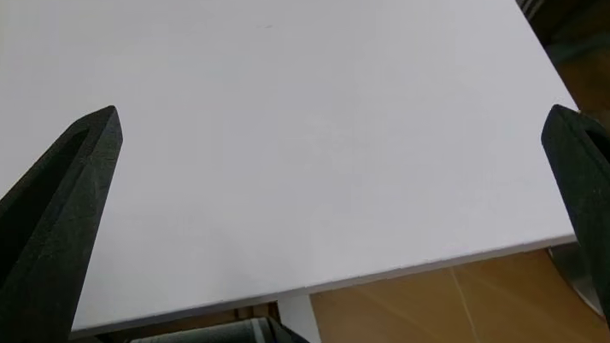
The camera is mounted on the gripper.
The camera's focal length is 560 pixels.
From the camera, how far is point column 278, row 18, in cm?
Answer:
39.3
From the camera, how far is point column 155, row 228, in cm?
Answer:
30.8
From the camera, how far is point column 350, row 104, in cm?
Answer:
36.4
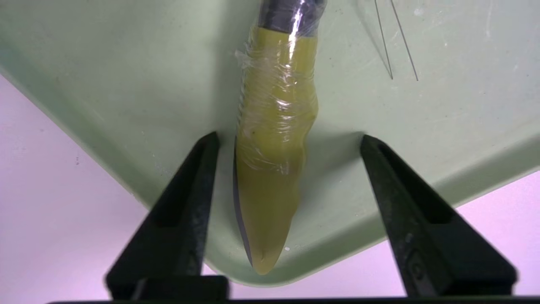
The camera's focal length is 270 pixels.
From the camera, how far is point column 49, row 126, in cm?
Answer:
12.6
From the camera, how far is point column 49, row 26, in cm?
Answer:
10.6
From the camera, how far is point column 16, row 66, in cm?
Answer:
10.9
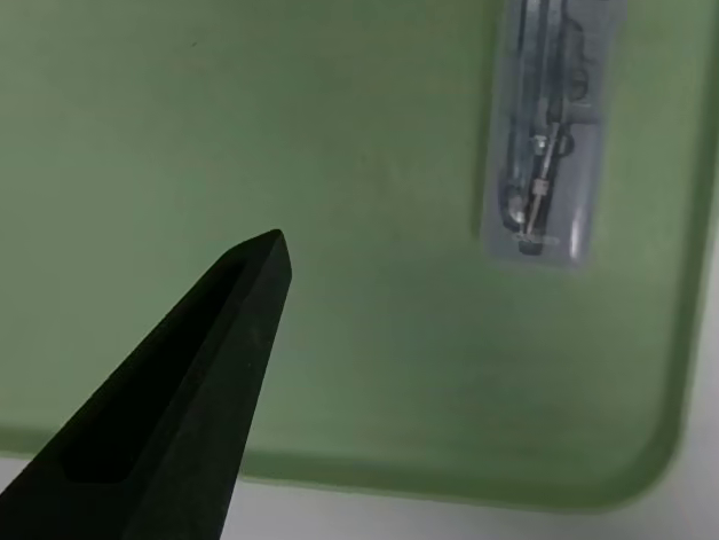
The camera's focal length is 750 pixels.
From the camera, how far is point column 469, row 297, in cm?
Answer:
25.2
From the camera, how far is point column 66, row 298, in cm?
Answer:
29.2
From the camera, how far is point column 504, row 148, in cm?
Answer:
22.8
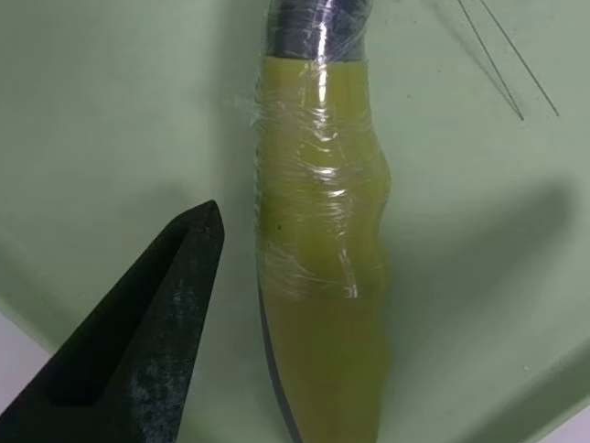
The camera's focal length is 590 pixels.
From the camera, how far is point column 80, row 263, in cm?
Answer:
16.1
From the camera, how far is point column 401, row 189, in cm?
Answer:
14.6
From the camera, how far is point column 400, row 390, in cm?
Answer:
16.0
